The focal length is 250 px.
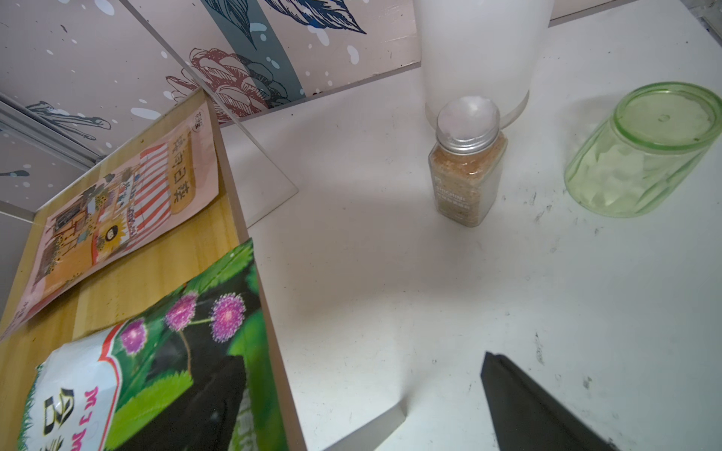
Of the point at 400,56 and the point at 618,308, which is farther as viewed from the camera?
the point at 400,56

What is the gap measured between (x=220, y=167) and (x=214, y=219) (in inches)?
1.42

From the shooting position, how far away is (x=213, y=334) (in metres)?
0.11

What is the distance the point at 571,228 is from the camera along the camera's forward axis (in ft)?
0.76

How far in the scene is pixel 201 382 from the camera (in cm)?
7.9

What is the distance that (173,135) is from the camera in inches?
8.23

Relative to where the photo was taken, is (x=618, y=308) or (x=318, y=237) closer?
(x=618, y=308)

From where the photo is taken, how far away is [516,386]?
0.07 m

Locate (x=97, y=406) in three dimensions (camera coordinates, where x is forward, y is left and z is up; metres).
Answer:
(0.118, 0.124, -0.080)

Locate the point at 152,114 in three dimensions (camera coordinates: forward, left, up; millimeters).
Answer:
(556, 463, 224)

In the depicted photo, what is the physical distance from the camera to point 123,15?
406 mm

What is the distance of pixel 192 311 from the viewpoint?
11.9 centimetres

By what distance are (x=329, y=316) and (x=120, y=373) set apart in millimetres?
177

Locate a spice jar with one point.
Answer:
(465, 164)

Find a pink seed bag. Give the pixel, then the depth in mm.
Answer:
(117,211), 192 mm

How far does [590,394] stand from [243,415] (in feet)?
0.78

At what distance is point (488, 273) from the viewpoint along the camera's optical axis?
0.789ft

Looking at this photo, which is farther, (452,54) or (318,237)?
(318,237)

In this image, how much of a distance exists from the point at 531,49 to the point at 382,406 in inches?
12.59

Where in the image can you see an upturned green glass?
(640, 153)

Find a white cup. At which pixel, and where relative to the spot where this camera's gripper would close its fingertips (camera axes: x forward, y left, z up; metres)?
[476,51], offset (0.116, -0.095, 0.184)
